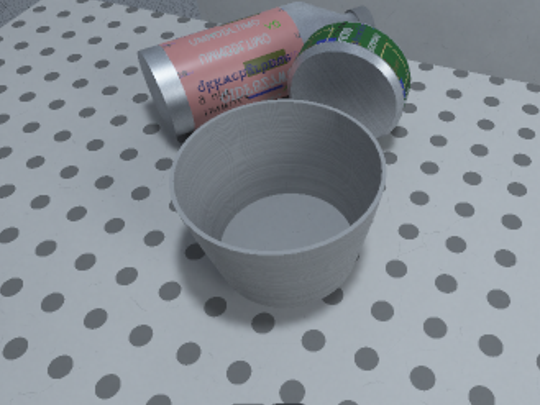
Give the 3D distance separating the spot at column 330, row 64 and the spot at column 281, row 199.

96 mm

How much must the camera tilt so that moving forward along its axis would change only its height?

41°

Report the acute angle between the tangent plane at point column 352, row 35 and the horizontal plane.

2°

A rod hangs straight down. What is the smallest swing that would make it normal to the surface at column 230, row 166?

80°

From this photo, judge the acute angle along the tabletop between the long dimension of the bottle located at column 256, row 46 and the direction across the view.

27°

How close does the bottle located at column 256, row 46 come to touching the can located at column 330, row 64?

5 mm

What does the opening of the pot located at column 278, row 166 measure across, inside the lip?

110 mm

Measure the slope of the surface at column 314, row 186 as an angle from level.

79°

